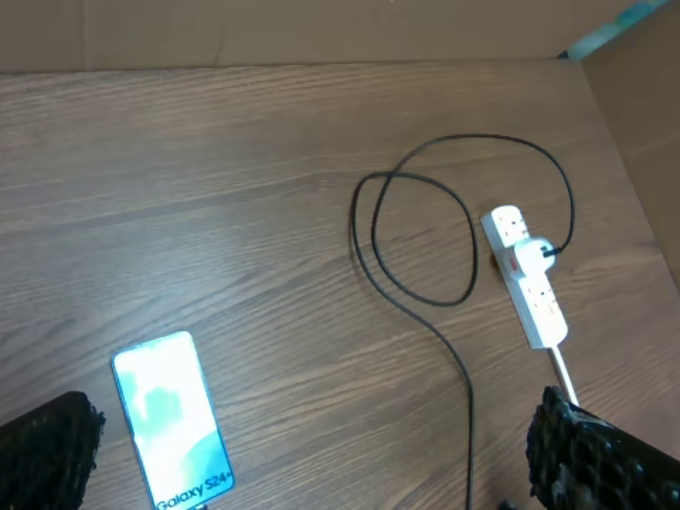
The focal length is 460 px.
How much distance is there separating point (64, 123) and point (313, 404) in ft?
1.300

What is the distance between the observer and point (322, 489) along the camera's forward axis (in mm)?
486

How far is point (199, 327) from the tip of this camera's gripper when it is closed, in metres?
0.403

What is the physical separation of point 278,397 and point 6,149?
36.8 centimetres

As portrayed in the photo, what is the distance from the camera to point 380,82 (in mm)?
675

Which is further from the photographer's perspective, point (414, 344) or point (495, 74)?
point (495, 74)

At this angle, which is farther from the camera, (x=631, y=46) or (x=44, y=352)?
(x=631, y=46)

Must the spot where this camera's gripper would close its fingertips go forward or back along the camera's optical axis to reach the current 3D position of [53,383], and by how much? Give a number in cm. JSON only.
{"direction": "forward", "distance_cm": 30.4}

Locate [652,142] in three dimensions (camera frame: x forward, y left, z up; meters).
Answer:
(0.862, -0.573, 0.207)

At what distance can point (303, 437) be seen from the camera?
0.491 m

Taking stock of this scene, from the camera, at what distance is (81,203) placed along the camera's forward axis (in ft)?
1.472

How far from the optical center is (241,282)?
503 millimetres

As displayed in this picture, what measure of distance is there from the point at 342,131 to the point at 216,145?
17.6cm

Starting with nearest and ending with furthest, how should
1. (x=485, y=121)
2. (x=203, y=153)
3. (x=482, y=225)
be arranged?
(x=203, y=153) < (x=482, y=225) < (x=485, y=121)

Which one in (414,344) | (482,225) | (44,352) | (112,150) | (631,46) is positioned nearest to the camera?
(44,352)

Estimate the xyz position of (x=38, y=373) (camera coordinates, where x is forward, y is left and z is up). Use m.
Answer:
(0.396, 0.269, -0.106)

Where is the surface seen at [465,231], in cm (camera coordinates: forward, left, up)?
(67.5, -18.1, 3.4)

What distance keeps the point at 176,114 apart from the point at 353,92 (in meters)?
0.252

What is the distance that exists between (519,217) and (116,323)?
1.827ft

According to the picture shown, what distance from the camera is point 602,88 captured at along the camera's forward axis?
3.002 ft

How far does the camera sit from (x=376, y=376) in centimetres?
54.9

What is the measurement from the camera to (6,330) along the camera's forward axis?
393 mm

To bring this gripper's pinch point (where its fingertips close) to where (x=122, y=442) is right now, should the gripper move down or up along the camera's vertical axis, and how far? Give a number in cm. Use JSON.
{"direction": "down", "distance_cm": 13.9}

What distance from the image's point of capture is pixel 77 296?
1.397ft

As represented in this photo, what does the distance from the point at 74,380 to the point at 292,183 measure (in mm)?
316

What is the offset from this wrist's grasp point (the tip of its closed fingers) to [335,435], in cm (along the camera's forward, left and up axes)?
(41.2, 0.1, -16.6)

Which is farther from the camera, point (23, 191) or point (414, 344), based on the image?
point (414, 344)
